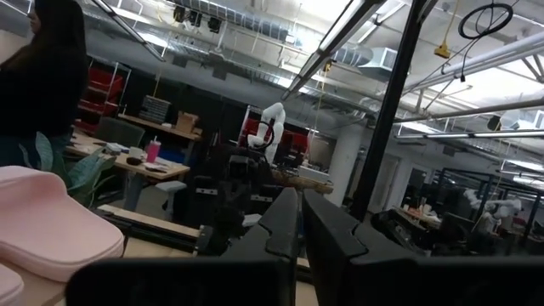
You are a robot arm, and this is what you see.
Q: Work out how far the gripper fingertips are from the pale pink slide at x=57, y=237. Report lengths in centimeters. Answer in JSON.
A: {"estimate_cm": 32.1}
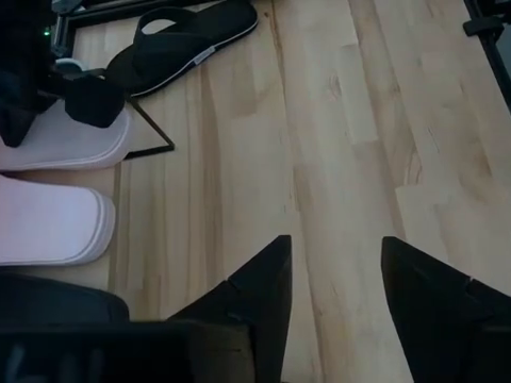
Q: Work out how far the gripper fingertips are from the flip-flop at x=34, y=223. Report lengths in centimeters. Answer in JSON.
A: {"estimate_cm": 39.9}
